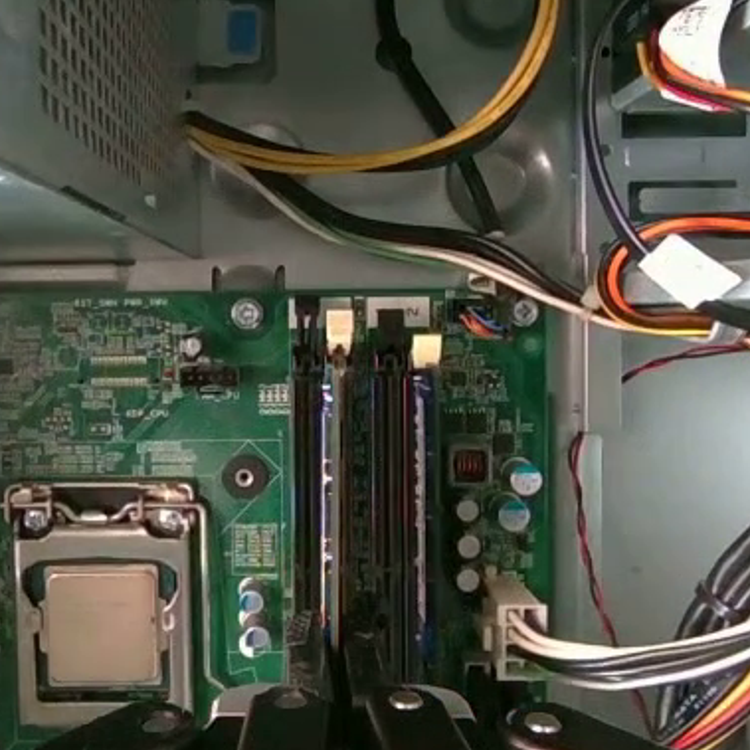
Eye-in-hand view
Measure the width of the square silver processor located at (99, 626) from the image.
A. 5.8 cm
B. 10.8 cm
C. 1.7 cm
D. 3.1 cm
D.
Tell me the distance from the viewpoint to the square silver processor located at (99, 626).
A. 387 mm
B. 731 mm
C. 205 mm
C.
